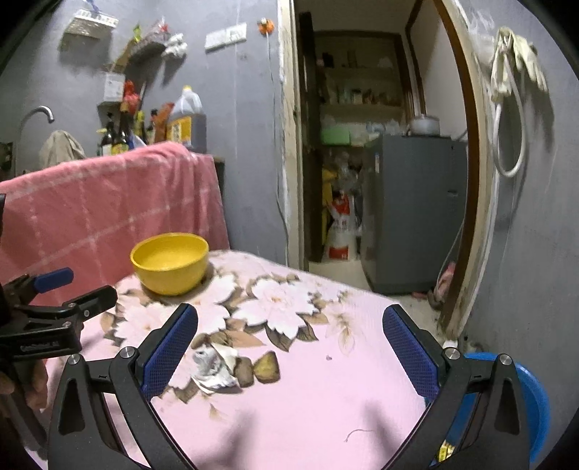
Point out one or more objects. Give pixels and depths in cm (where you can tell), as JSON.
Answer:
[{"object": "crumpled paper wrapper", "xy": [212, 369], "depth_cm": 18.8}, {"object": "blue bin", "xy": [532, 405]}]

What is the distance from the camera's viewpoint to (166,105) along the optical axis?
609mm

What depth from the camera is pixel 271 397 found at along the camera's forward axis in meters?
0.169

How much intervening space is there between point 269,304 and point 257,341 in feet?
0.190

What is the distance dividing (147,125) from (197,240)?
0.680 m

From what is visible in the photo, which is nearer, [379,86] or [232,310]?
[232,310]

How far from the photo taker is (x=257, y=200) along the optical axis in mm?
712

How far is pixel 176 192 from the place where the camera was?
18.25 inches

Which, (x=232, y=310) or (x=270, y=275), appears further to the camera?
(x=270, y=275)

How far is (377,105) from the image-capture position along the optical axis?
151.0cm

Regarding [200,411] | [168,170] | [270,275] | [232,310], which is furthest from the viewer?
[168,170]

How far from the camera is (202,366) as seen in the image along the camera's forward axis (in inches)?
7.28

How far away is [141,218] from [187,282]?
190mm

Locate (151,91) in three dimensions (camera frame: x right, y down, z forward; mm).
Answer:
(-580, -643, 660)

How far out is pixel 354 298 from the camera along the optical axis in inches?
12.16

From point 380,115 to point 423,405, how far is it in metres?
2.019

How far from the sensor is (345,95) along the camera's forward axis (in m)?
1.562

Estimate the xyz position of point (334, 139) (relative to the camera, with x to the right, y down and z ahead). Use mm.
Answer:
(370, -797, 1585)
